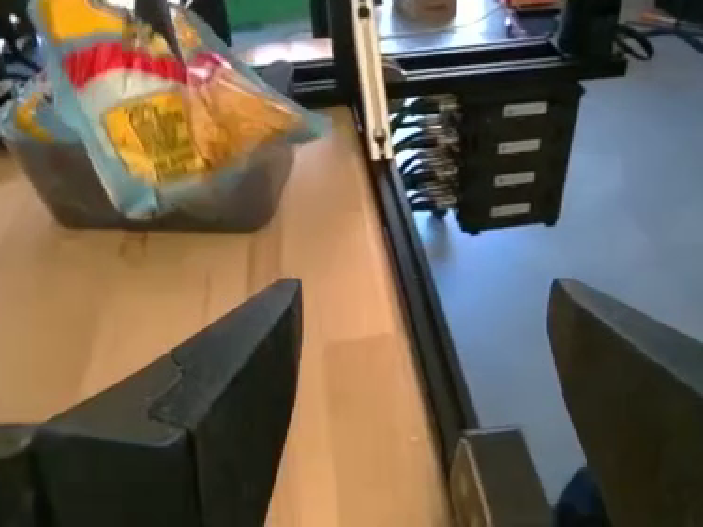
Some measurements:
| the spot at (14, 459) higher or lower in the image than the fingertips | lower |
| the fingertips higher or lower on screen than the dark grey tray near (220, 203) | lower |
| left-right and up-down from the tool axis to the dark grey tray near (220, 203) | 11.7 cm left; 9.9 cm down |
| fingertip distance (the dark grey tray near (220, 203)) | 34.7 cm |
